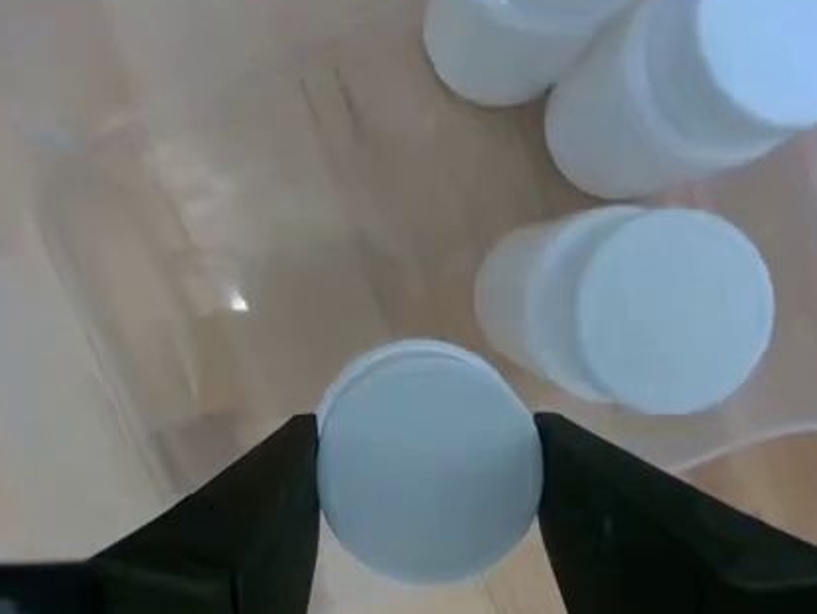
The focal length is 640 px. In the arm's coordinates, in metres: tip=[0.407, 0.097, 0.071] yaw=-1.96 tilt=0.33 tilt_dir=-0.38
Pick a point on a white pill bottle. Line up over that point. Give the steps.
White pill bottle: pixel (429, 459)
Spot straight below the gripper: (434, 444)
Error right in the image: about -0.002 m
Error up in the image: about -0.001 m
Image right, in the arm's axes = (cos(yaw), sin(yaw)) = (cos(-1.96), sin(-1.96)) = (-0.379, -0.925)
Image up, in the arm's axes = (-sin(yaw), cos(yaw)) = (0.925, -0.379)
Move = error right * image right + error up * image up = -0.002 * (-0.379, -0.925) + (-0.001) * (0.925, -0.379) = (0.000, 0.002) m
Goal = tip + move = (0.407, 0.097) + (0.000, 0.002) = (0.407, 0.099) m
Distance to move = sqrt(0.000^2 + 0.002^2) = 0.002 m
Lined up to begin with (within 0.02 m)? 0.002 < 0.02, so yes
